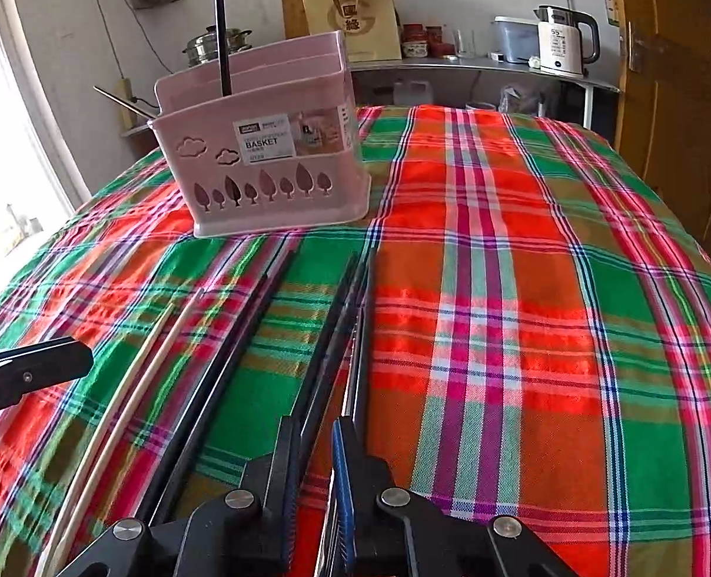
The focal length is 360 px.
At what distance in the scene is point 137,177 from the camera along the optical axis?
18.56 inches

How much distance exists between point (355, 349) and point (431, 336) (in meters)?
0.038

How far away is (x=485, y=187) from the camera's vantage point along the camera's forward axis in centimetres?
28.6

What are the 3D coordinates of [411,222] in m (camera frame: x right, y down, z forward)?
(0.039, -0.046, 0.249)

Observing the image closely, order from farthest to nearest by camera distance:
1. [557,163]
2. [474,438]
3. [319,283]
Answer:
[557,163] > [319,283] > [474,438]

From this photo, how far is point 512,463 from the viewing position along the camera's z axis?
12.1 cm

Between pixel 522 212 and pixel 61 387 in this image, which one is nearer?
pixel 61 387

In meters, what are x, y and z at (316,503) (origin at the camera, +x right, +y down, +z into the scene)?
(-0.013, 0.080, 0.118)

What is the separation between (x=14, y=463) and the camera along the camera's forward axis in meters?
0.127

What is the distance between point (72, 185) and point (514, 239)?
1532 millimetres

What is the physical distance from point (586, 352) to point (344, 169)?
0.621 feet

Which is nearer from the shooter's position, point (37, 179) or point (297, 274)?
point (297, 274)

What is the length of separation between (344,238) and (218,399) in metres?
0.135

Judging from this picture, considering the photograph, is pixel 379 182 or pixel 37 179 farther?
pixel 37 179

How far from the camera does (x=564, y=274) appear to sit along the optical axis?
194mm

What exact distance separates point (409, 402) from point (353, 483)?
71 millimetres

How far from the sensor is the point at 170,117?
0.213 m

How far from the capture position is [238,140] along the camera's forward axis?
8.98 inches

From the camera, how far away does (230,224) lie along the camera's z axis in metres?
0.273

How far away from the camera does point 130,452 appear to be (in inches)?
5.42

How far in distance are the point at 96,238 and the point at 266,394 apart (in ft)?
1.041

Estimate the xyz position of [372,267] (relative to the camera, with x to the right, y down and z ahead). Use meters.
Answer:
(0.010, -0.012, 0.218)

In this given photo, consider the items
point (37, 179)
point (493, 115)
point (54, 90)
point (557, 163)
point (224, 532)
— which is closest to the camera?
point (224, 532)
